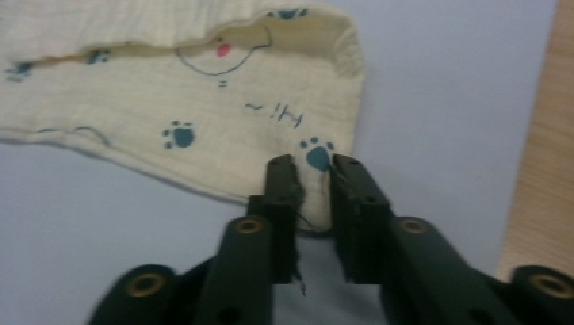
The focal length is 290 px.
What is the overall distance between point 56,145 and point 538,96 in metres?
0.236

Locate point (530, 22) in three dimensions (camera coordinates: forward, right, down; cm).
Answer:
(14.3, 12.0, -6.9)

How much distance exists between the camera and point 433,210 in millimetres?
112

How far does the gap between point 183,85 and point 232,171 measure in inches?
2.68

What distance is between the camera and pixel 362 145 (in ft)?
0.368

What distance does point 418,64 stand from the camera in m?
0.142

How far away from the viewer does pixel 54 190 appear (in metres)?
0.136

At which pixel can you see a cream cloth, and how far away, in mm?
(203, 102), 149 mm

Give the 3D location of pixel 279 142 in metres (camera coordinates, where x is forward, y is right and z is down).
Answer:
(0.120, -0.003, -0.008)

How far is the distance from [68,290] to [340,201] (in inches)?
4.90

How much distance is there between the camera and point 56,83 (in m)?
0.170

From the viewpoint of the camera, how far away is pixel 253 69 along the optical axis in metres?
0.150

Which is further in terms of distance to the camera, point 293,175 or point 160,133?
point 160,133

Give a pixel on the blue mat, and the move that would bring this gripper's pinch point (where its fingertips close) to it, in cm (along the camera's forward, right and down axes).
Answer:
(447, 102), offset (2.0, 6.4, -3.6)

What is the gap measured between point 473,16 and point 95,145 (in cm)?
20.2

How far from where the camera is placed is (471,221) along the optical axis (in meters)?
0.112

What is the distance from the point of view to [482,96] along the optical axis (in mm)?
132

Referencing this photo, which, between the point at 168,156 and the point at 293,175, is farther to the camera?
the point at 168,156
